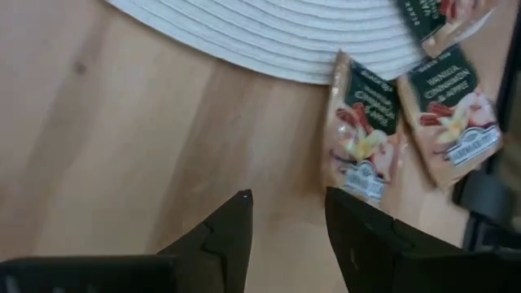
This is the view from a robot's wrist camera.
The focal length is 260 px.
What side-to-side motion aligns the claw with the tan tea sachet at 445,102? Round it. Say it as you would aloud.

Four inches to the right.

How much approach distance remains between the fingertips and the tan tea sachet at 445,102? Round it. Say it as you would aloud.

Two inches.

